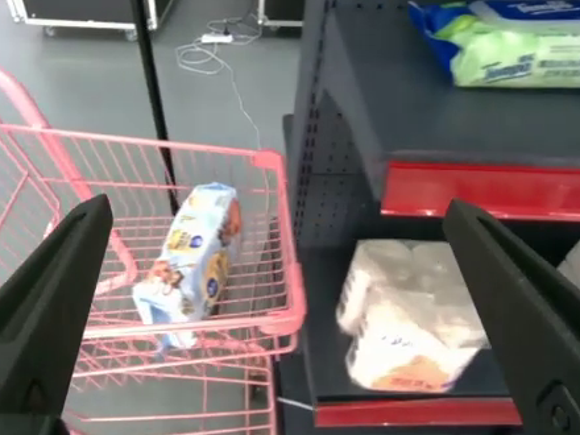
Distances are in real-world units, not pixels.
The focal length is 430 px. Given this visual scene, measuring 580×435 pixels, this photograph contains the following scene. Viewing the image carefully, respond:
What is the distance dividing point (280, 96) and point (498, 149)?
1929 millimetres

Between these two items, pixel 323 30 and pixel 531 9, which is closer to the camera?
pixel 531 9

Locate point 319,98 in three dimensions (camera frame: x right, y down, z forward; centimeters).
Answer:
(3.7, -15.9, 59.4)

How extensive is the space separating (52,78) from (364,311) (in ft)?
7.018

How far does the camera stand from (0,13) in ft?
8.052

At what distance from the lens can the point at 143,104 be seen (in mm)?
1994

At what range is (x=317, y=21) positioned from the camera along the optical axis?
21.83 inches

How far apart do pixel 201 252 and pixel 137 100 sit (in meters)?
1.696

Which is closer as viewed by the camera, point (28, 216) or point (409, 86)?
point (409, 86)

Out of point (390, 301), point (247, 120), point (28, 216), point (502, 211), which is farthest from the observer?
point (247, 120)

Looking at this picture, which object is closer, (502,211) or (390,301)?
(502,211)

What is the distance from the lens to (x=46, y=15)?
2.180 metres

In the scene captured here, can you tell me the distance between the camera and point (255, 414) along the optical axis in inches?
39.72

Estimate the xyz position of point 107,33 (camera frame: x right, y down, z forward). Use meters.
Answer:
(-1.029, -1.032, 2.375)

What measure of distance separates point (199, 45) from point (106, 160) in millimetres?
1065

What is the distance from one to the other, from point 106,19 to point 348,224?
80.88 inches

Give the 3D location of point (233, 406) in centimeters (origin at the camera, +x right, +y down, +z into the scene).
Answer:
(-14.1, 46.7, 105.1)

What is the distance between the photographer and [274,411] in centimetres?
97.5

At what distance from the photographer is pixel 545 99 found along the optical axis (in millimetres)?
409

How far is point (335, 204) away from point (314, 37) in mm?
292

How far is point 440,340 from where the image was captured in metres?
0.551

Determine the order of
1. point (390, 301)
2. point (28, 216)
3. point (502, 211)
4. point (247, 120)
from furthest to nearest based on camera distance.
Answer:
point (247, 120)
point (28, 216)
point (390, 301)
point (502, 211)

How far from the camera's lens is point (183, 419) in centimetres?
101.9
